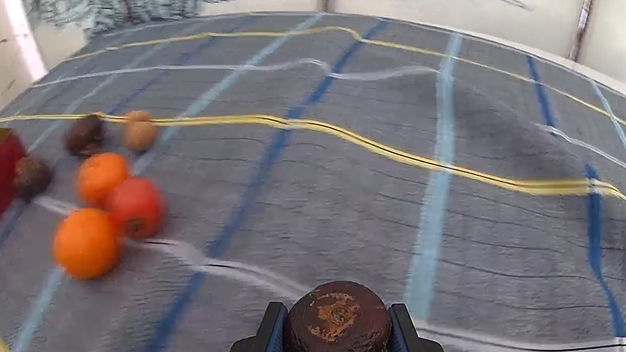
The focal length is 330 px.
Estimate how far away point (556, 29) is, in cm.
43.0
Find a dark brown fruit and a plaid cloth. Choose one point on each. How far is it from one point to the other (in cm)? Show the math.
Dark brown fruit: at (337, 326), depth ≈ 10.4 cm
Plaid cloth: at (496, 211), depth ≈ 17.5 cm
Gap in the image plane ≈ 10.1 cm
Depth gap = 17.5 − 10.4 = 7.1 cm
Distance = √(gap in the image plane² + depth gap²) = √(10.1² + 7.1²) = 12.3 cm
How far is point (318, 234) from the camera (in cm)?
16.4
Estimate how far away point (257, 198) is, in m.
0.181
